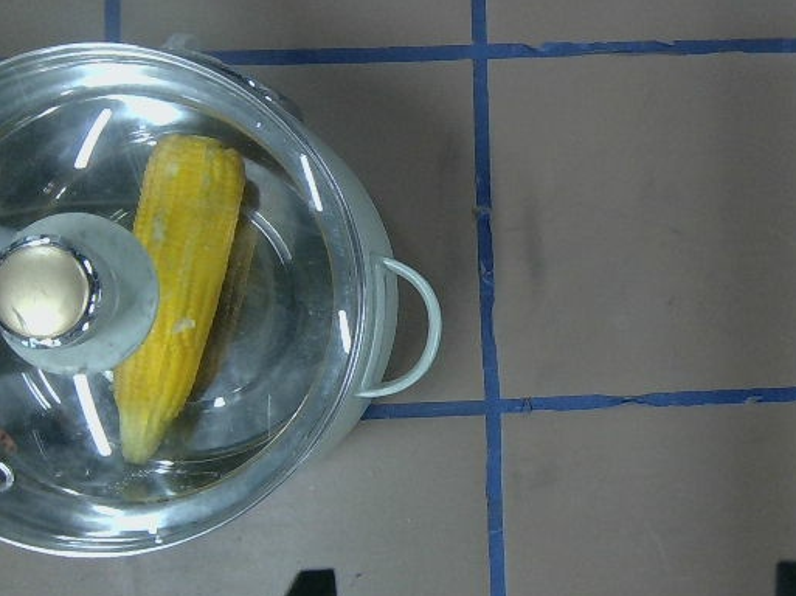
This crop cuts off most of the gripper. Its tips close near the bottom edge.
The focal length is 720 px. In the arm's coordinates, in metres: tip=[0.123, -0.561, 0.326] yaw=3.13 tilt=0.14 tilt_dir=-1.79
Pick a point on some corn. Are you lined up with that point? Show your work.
Corn: pixel (177, 304)
Spot straight below the gripper: (504, 429)
Offset right in the image: about -0.178 m
Offset up in the image: about 0.081 m
Image right, in the arm's axes = (cos(yaw), sin(yaw)) = (cos(3.13), sin(3.13)) = (-1.000, 0.012)
Image up, in the arm's axes = (-sin(yaw), cos(yaw)) = (-0.012, -1.000)
Move = offset right * image right + offset up * image up = -0.178 * (-1.000, 0.012) + 0.081 * (-0.012, -1.000) = (0.177, -0.083) m
Goal = tip + move = (0.123, -0.561) + (0.177, -0.083) = (0.300, -0.644) m
Length of the move = sqrt(0.177^2 + (-0.083)^2) = 0.195 m
Lined up (within 0.02 m)? 0.195 >= 0.02, so no
